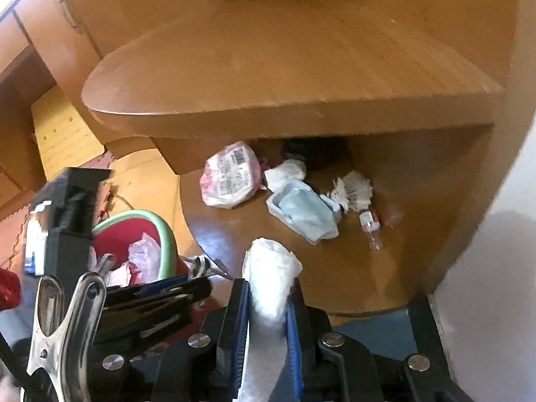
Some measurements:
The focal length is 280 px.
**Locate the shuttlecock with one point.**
<354, 188>

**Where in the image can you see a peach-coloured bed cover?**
I can't see the peach-coloured bed cover here.

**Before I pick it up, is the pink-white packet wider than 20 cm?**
No.

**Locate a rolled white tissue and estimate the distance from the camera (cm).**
<270, 309>, 10.8 cm

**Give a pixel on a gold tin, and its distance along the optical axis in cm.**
No gold tin in view, so I can't say.

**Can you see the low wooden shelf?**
Yes.

